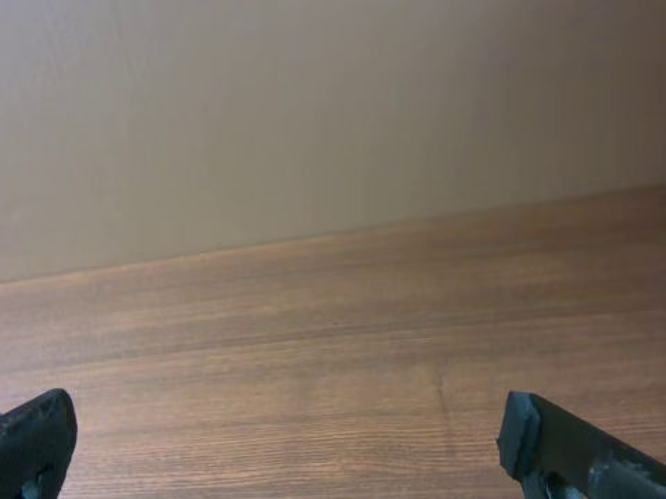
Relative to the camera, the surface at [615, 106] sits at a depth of 56 cm.
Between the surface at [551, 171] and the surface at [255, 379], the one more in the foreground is the surface at [255, 379].
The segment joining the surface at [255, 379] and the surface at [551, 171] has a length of 46 cm.
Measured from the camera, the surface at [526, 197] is 61 cm away.
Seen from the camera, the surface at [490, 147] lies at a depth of 58 cm.
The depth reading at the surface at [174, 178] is 59 cm.
